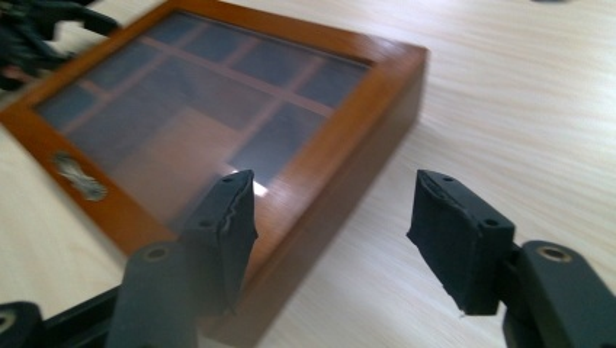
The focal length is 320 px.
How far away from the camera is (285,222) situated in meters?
0.150

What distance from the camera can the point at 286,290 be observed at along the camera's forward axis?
0.177 metres

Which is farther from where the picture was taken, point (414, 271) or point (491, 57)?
point (491, 57)

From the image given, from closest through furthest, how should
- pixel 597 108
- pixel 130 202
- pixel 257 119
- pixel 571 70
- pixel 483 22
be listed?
pixel 130 202 → pixel 257 119 → pixel 597 108 → pixel 571 70 → pixel 483 22

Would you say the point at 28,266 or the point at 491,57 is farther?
the point at 491,57

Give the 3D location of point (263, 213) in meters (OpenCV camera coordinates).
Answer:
(-0.021, 0.020, 0.155)

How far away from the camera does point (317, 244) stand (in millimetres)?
184

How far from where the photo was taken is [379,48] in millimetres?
212

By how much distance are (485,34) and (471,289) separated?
0.293 meters

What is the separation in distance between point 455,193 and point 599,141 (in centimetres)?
20.2

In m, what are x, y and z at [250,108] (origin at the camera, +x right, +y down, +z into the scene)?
(-0.038, -0.043, 0.209)

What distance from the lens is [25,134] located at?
225 mm

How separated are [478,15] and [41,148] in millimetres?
384

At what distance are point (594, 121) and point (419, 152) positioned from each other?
0.399ft

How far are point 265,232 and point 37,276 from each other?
196 mm

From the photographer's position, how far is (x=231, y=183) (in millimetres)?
92

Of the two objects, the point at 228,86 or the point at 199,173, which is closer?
the point at 199,173

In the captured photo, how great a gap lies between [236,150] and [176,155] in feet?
0.128

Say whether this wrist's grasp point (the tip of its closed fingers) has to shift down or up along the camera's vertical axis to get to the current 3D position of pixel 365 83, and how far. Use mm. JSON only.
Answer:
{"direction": "up", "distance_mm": 63}

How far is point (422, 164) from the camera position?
22.3cm

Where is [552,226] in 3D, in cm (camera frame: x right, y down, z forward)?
(14.4, 3.1, 18.5)

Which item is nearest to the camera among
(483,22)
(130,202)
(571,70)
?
(130,202)

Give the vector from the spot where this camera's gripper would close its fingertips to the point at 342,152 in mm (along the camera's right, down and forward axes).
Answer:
(10, -18, 56)

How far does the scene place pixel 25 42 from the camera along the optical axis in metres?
0.309

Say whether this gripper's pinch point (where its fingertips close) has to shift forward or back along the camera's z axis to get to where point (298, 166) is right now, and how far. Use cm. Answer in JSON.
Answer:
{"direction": "forward", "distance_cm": 5.5}

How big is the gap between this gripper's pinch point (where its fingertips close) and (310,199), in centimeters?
4.5

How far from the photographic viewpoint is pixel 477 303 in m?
0.074
